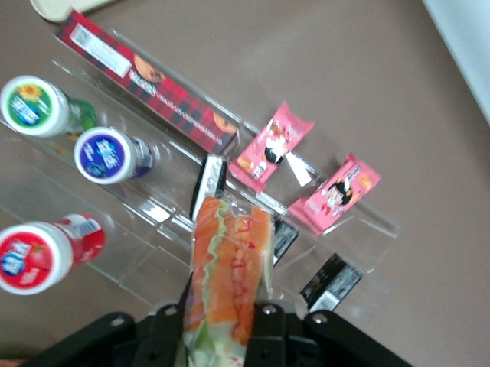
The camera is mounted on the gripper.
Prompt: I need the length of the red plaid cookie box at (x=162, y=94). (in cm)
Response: 23.8 cm

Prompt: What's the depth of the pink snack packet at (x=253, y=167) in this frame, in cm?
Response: 39.5 cm

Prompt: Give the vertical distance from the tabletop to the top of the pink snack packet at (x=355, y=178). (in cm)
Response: 6.8 cm

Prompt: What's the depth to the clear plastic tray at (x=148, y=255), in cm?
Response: 45.7 cm

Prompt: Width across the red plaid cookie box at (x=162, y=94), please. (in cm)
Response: 4.1 cm

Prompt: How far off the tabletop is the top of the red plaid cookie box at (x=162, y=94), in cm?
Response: 11.3 cm

